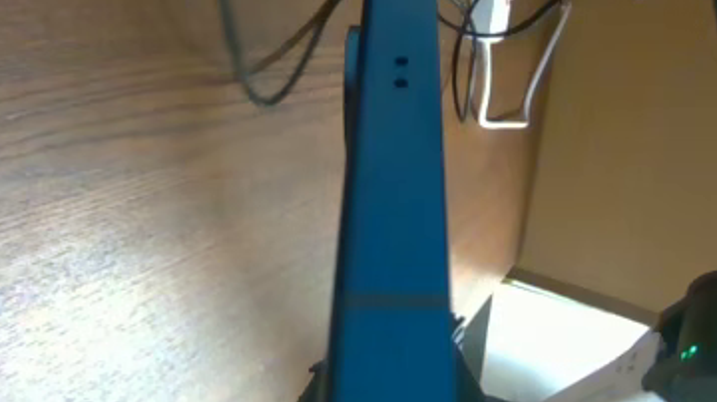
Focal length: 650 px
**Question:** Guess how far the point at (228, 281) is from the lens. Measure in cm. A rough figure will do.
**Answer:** It's 39cm away.

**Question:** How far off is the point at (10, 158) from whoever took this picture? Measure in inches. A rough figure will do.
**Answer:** Somewhere near 10in.

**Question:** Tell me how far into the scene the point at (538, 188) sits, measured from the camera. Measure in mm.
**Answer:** 1024mm.

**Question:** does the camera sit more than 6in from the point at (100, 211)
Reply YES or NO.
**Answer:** YES

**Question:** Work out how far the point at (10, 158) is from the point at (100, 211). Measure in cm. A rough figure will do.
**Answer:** Roughly 5cm in a straight line.

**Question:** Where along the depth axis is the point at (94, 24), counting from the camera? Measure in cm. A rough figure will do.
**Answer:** Approximately 26cm.

